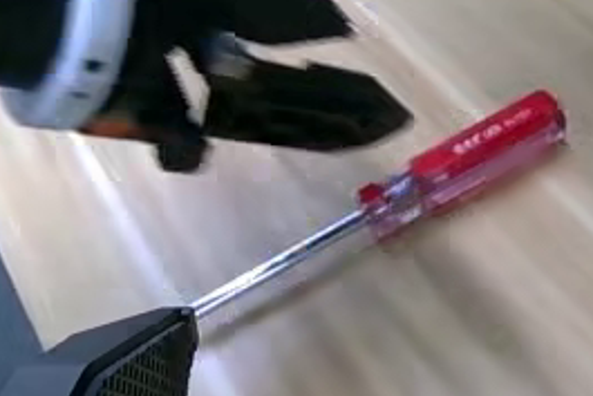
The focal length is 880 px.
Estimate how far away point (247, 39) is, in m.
0.254
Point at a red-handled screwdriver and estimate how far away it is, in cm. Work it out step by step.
Position in the image: (506, 142)
Opposite edges: (364, 186), (391, 235)
Size in the image = √((391 - 364)² + (235 - 186)²) = 56 px
Actual size ≈ 2.1 cm
Depth = focal length × actual size / size in the image = 880 × 2.1 / 56 = 33.0 cm
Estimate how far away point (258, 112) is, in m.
0.258
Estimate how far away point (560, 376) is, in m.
0.288
